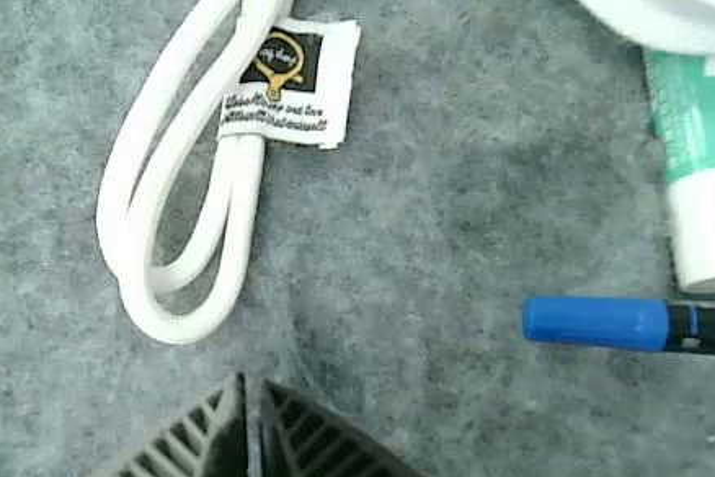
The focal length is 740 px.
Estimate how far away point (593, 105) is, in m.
0.167
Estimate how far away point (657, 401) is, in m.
0.155
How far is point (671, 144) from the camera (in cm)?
16.0
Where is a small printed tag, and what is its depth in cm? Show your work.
Location: (291, 95)
Endpoints: (283, 140), (295, 20)
Size in the image = sqrt((295 - 283)^2 + (140 - 20)^2) = 121 px
True size: about 2.8 cm
Depth = focal length * true size / size in the image = 740 * 2.8 / 121 = 17.1 cm
